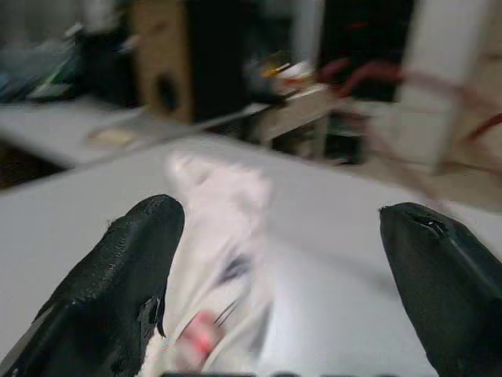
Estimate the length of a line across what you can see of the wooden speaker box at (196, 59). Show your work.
True span ≈ 30.6 cm
Edges: (136, 63), (242, 57)
Span in the image = √((242 - 136)² + (63 - 57)²) = 106 px
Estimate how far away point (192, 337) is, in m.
0.254
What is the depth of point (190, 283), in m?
0.339
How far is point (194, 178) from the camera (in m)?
0.573
